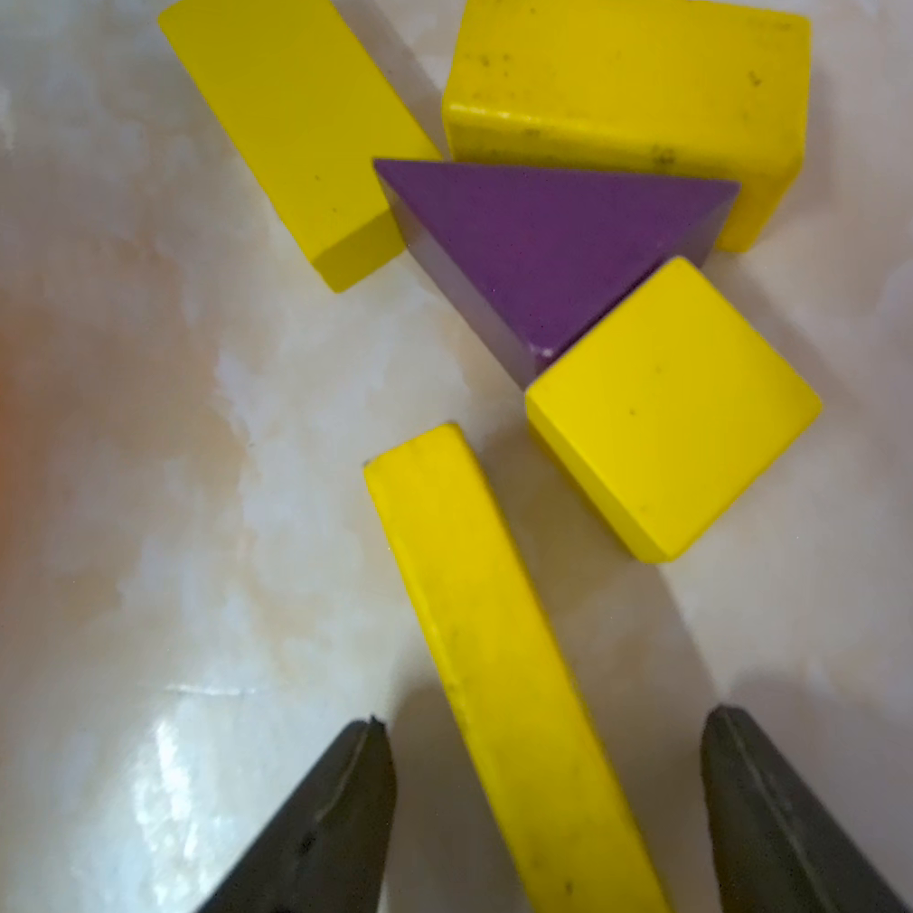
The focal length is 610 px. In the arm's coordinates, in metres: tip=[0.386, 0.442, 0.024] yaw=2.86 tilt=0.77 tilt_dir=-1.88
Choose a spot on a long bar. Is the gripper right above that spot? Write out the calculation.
Long bar: at (498, 634)
Going straight down, the gripper lands at: (550, 751)
Gap right in the image ≈ -0.007 m
Gap up in the image ≈ 0.017 m
Image right, in the arm's axes = (cos(yaw), sin(yaw)) = (cos(2.86), sin(2.86)) = (-0.961, 0.278)
Image up, in the arm's axes = (-sin(yaw), cos(yaw)) = (-0.278, -0.961)
Move = gap right × image right + gap up × image up = -0.007 × (-0.961, 0.278) + 0.017 × (-0.278, -0.961) = (0.002, -0.018) m
New position = tip + move = (0.386, 0.442) + (0.002, -0.018) = (0.388, 0.424) m
Distance to move = √(0.002² + (-0.018)²) = 0.018 m
Lined up (within 0.02 m)? 0.018 < 0.02, so yes
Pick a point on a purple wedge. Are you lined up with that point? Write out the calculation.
Purple wedge: at (546, 250)
Going straight down, the gripper lands at: (550, 751)
Gap right in the image ≈ -0.002 m
Gap up in the image ≈ 0.067 m
Image right, in the arm's axes = (cos(yaw), sin(yaw)) = (cos(2.86), sin(2.86)) = (-0.961, 0.278)
Image up, in the arm's axes = (-sin(yaw), cos(yaw)) = (-0.278, -0.961)
Move = gap right × image right + gap up × image up = -0.002 × (-0.961, 0.278) + 0.067 × (-0.278, -0.961) = (-0.017, -0.065) m
New position = tip + move = (0.386, 0.442) + (-0.017, -0.065) = (0.369, 0.377) m
Distance to move = √((-0.017)² + (-0.065)²) = 0.067 m
Lined up (within 0.02 m)? 0.067 ≥ 0.02, so no
